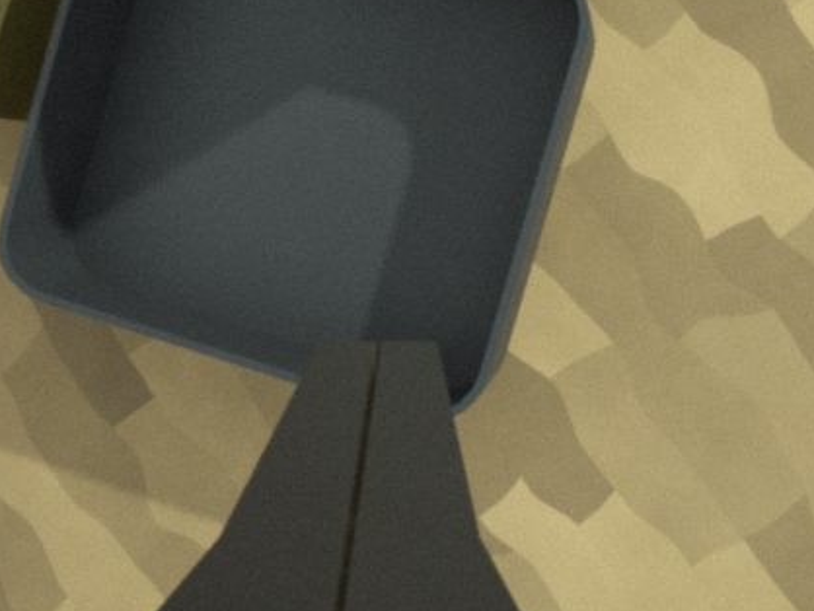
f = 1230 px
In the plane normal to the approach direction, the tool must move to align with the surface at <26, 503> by 12.7 centimeters to the left and 16.3 centimeters down.
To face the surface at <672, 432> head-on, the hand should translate 6.9 centimeters to the right and 12.9 centimeters down.
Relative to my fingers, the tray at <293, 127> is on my left.
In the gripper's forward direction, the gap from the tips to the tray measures 21.3 centimeters.
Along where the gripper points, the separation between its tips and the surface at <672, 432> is 16.6 centimeters.
